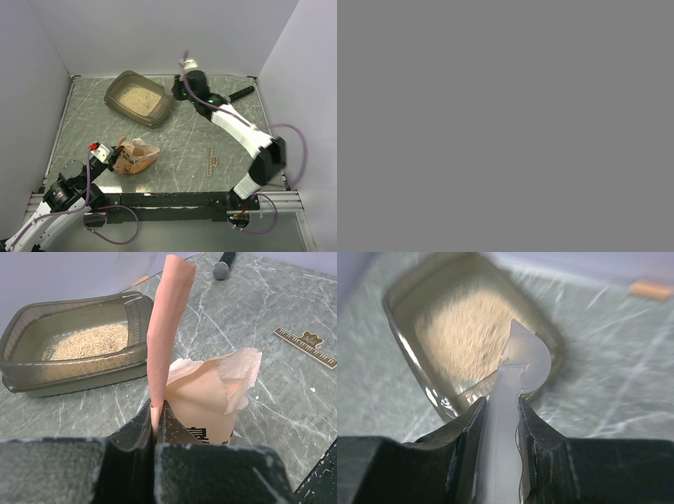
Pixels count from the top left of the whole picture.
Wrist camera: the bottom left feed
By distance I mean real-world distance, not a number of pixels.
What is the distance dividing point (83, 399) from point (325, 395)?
1.592 feet

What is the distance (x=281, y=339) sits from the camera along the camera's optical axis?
0.482 meters

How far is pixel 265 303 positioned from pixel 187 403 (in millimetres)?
544

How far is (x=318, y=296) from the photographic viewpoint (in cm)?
56.1

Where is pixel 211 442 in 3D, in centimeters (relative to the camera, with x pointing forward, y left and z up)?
(17.8, -3.8, -5.5)

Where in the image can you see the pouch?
[202,409]

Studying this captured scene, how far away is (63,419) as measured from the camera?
1.402 ft

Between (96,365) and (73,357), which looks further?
(73,357)

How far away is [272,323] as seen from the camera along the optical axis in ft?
1.704

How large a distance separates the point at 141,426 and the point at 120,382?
386 mm

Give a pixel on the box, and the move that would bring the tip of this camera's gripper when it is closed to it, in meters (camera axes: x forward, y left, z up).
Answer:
[79, 372], offset (0.255, 0.168, 0.030)

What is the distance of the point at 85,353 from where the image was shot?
0.509 meters

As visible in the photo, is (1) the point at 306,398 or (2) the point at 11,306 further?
(2) the point at 11,306

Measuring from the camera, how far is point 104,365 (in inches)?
15.84

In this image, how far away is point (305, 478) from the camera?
12.01 inches

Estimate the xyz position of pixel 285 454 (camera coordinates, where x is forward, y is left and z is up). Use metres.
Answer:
(0.330, -0.191, -0.121)

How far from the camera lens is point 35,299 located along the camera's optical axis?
59.3cm

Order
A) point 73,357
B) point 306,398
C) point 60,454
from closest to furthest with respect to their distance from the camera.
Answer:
point 60,454 → point 306,398 → point 73,357

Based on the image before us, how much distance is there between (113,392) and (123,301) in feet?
0.799
